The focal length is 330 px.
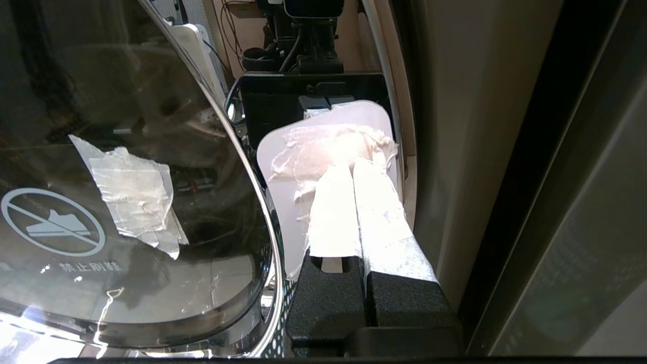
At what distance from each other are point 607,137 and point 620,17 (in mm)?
53

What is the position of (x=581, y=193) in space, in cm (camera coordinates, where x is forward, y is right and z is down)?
(17.9, 14.4, 0.7)

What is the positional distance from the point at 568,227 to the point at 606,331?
112 mm

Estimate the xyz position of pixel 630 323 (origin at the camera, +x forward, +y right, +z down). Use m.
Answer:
(0.225, 0.216, 0.100)

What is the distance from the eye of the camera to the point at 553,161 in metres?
0.185

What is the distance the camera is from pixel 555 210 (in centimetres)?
19.9

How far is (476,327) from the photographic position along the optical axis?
326 millimetres

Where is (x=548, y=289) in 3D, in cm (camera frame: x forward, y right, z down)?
(24.0, 16.9, 8.2)

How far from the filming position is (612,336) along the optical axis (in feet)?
0.786

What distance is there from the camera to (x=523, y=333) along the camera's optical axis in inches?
11.35

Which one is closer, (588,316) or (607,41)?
(607,41)

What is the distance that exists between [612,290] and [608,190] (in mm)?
89

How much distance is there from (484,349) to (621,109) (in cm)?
28.2

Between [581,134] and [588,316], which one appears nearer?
[581,134]

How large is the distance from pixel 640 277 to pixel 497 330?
14.2 cm

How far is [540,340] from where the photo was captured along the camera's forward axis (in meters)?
0.285

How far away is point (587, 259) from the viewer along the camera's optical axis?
0.203 meters

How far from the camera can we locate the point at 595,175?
167mm

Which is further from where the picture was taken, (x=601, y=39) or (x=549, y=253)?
(x=549, y=253)

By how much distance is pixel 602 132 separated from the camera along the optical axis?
0.512ft

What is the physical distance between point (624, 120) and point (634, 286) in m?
0.123
